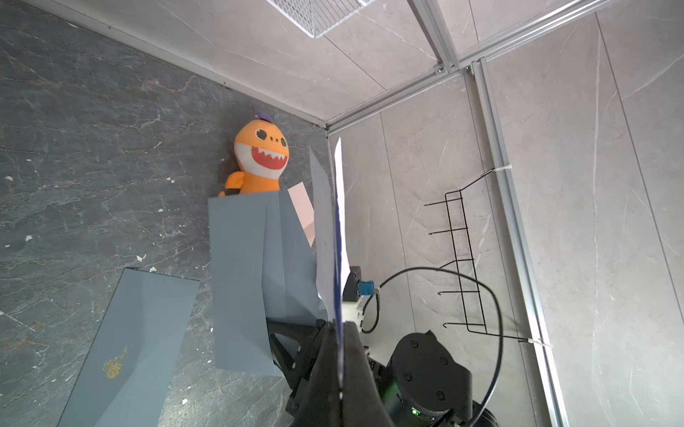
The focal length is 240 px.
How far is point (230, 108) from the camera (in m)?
0.54
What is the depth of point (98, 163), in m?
0.35
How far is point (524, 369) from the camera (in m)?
0.56
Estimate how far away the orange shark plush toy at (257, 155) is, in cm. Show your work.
Real size ≈ 10.8 cm
Edge pixels: (234, 151), (287, 162)
Size in the image = √((287 − 234)² + (162 − 151)²) = 54 px
Distance = focal length × real size / size in the image = 240 × 10.8 / 54 = 48.0 cm
